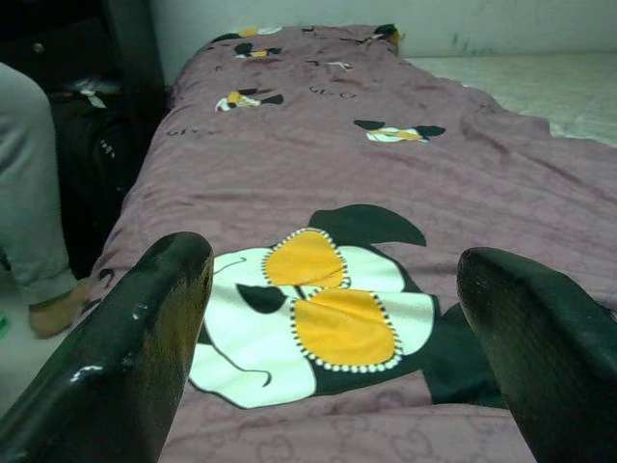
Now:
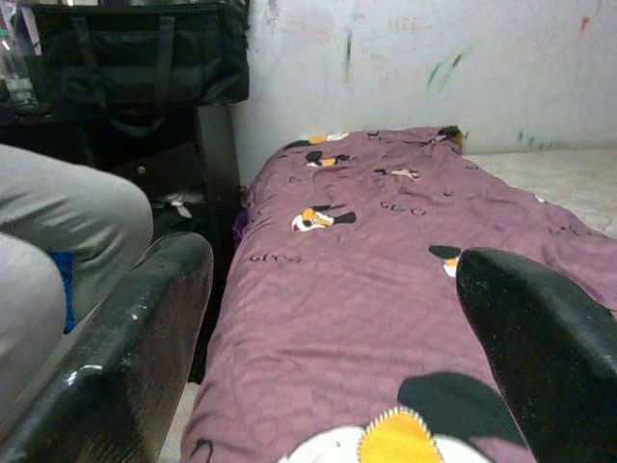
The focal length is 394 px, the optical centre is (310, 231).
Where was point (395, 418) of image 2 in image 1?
[302, 235]
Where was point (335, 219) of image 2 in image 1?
[261, 101]
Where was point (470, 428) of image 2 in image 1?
[373, 238]
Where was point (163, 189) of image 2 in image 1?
[68, 73]
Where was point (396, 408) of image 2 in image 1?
[304, 229]
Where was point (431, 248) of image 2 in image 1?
[356, 121]
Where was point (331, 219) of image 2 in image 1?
[257, 102]
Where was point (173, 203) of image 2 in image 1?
[83, 91]
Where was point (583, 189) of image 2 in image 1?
[506, 84]
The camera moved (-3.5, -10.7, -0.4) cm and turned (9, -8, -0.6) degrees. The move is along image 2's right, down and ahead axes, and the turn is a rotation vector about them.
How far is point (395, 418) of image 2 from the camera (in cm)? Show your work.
Match in image 1: (302, 235)
Lens distortion: small
Corrected for the turn = (302, 235) rotated by (-9, 8, 0.6) degrees = (357, 298)
Parallax in y = 298 − 418 = -120 px
Pixels from centre = 298 − 231 = 67 px
Depth = (focal length × move down − pixels from centre × move ahead) / parallax = (394 × (-10.7) − 67 × (-0.4)) / (-120) = (-4215.8 − (-26.8)) / (-120) = -4189 / (-120) = 34.9 cm
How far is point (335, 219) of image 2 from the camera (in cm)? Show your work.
Match in image 1: (261, 101)
Lens distortion: small
Corrected for the turn = (261, 101) rotated by (-9, 8, 0.6) degrees = (318, 167)
Parallax in y = 167 − 219 = -52 px
Pixels from centre = 167 − 231 = -64 px
Depth = (focal length × move down − pixels from centre × move ahead) / parallax = (394 × (-10.7) − (-64) × (-0.4)) / (-52) = (-4215.8 − 25.6) / (-52) = -4241.4 / (-52) = 81.6 cm
